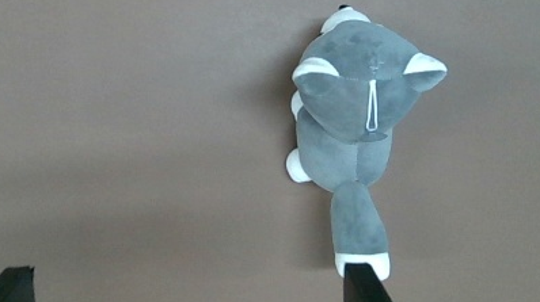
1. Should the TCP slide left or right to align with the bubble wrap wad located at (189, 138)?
Not in the image.
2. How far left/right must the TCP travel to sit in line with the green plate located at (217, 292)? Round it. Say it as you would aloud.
Green plate not visible.
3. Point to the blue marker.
Not visible.
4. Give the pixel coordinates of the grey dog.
(357, 121)
